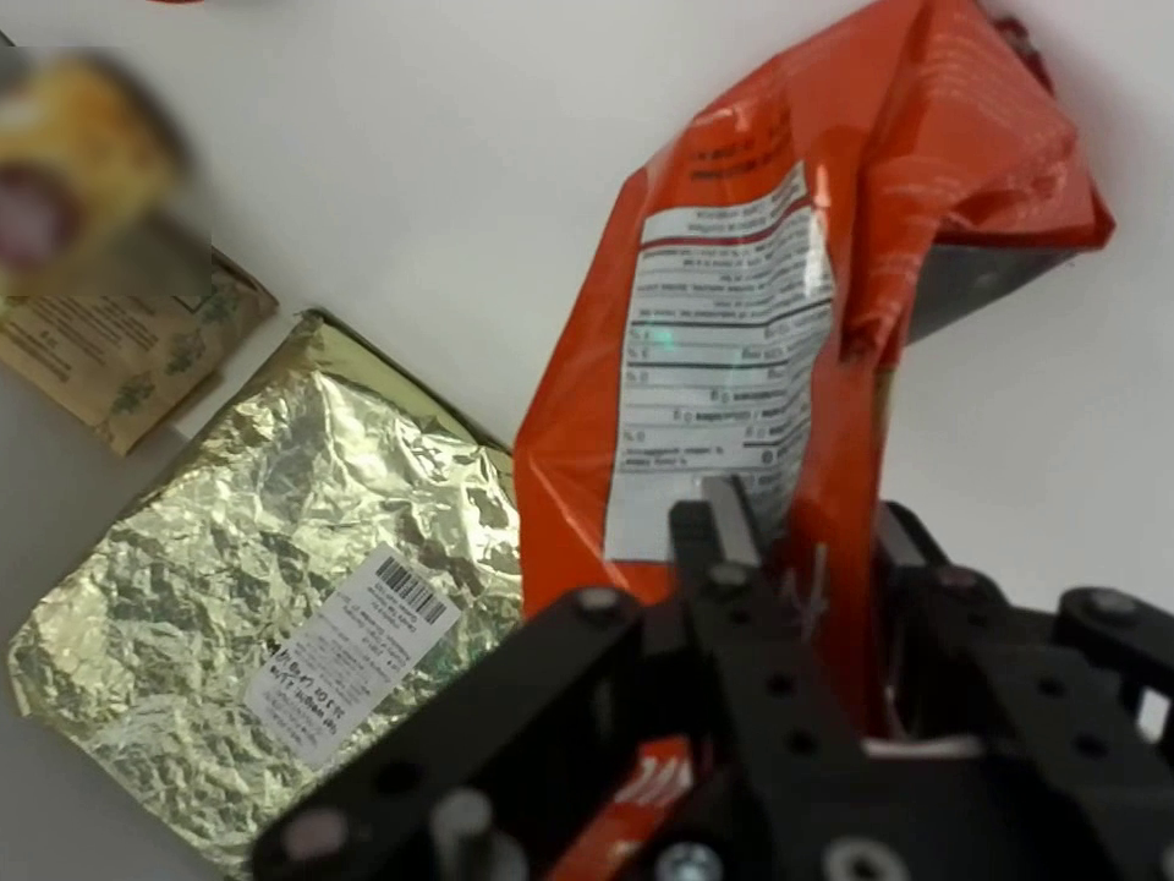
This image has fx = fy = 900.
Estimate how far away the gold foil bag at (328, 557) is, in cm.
45.7
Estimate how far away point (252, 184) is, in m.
0.460
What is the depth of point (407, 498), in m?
0.503
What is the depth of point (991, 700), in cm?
9.8
